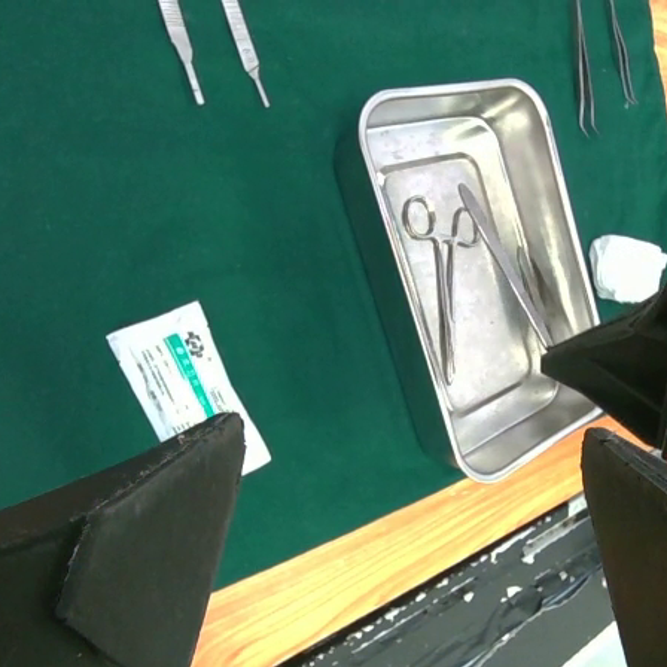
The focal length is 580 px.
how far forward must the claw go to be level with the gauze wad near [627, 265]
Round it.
about 30 centimetres
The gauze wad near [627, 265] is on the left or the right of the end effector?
right
